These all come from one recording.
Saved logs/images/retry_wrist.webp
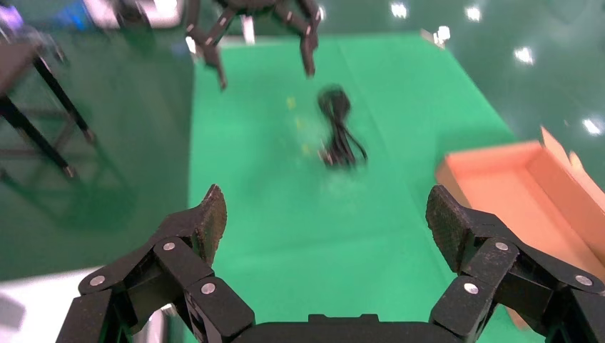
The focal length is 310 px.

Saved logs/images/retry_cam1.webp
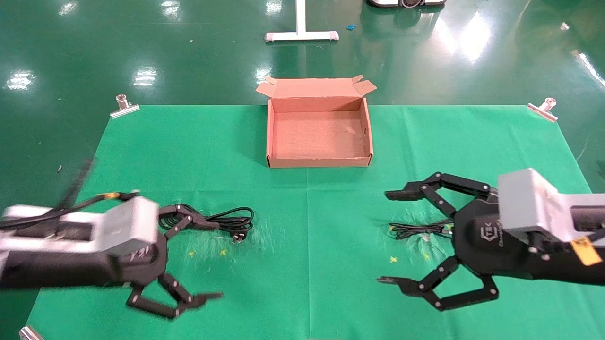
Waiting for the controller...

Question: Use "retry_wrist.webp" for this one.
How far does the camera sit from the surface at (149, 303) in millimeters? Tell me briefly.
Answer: Depth: 96 mm.

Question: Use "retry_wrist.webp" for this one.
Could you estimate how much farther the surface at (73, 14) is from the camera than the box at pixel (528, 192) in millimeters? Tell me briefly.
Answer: Approximately 1507 mm.

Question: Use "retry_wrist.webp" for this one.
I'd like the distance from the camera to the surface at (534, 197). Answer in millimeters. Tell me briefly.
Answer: Roughly 508 mm.

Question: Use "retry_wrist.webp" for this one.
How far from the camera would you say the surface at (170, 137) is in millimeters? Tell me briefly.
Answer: Roughly 1473 mm from the viewpoint.

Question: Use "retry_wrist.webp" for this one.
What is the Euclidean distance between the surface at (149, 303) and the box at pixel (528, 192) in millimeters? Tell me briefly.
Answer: Just about 590 mm.

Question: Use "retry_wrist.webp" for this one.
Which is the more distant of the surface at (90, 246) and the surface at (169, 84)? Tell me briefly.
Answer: The surface at (169, 84), it's more distant.

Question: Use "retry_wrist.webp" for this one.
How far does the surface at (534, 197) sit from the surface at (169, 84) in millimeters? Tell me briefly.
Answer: Estimated: 1731 mm.

